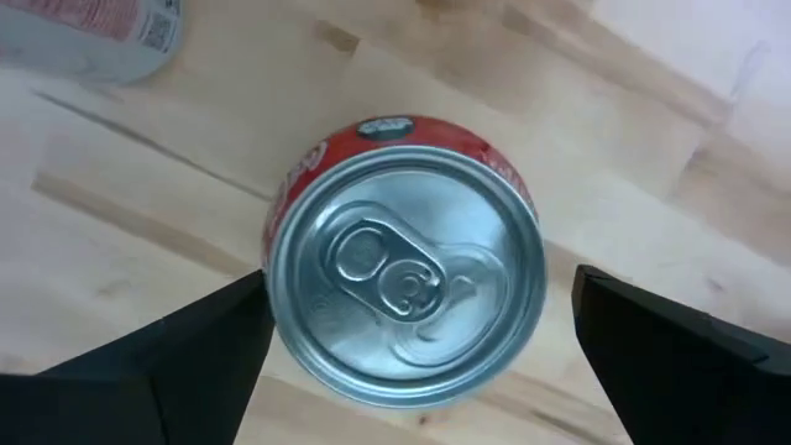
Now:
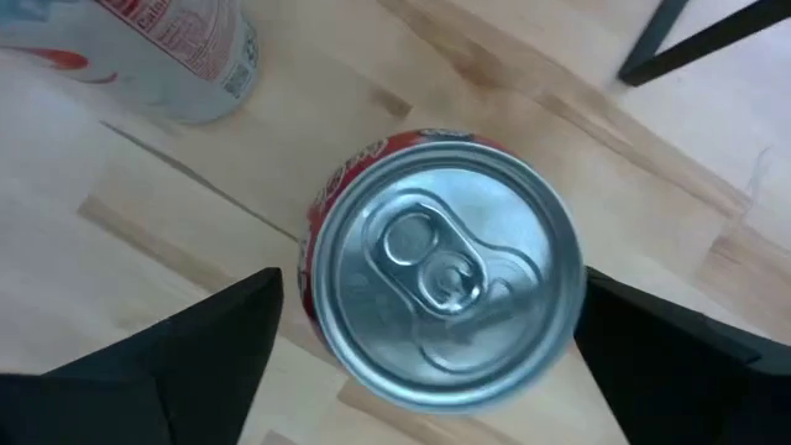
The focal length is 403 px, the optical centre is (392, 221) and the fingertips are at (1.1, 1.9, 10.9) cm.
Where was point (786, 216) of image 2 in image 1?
[771, 121]
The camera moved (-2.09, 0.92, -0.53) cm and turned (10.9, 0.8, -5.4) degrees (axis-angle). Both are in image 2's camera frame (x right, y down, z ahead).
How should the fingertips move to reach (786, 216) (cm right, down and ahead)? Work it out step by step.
In image 1: (771, 121)
Lens distortion: small
With the camera's turn undone = (771, 121) rotated by (-10.9, -0.8, 5.4) degrees = (757, 235)
Parallax in x = 757 − 786 = -29 px
Pixels from centre = 757 − 392 = 365 px
Depth = (focal length × move right − pixels from centre × move ahead) ÷ parallax = (403 × (-2.09) − 365 × (-0.53)) ÷ (-29) = (-842.27 − (-193.45)) ÷ (-29) = -648.82 ÷ (-29) = 22.4 cm
Right of the camera ≈ 22.2 cm
Down from the camera ≈ -0.3 cm
Offset = (right, down, depth) − fingertips = (22.2, -0.3, 22.4) − (1.1, 1.9, 10.9) = (21.1, -2.2, 11.5) cm
Would the fingertips close on that exact spot? no
